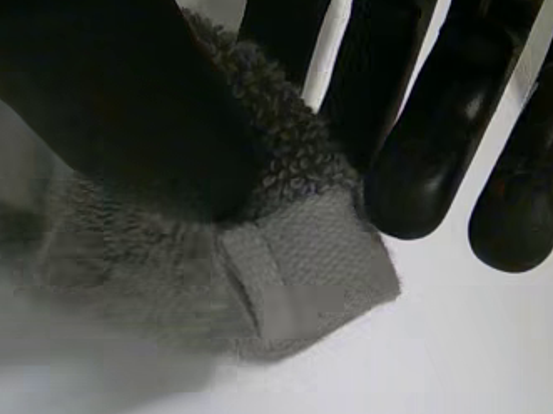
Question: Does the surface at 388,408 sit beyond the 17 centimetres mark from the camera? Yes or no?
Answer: yes

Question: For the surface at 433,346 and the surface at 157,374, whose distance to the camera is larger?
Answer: the surface at 433,346

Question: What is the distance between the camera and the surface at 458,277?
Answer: 39 centimetres

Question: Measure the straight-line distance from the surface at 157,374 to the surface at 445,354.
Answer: 19 centimetres

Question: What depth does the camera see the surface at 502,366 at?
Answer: 40 centimetres

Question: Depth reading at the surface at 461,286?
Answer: 39 centimetres

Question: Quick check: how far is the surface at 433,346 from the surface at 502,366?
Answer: 8 centimetres

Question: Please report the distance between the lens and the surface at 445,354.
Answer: 35 centimetres

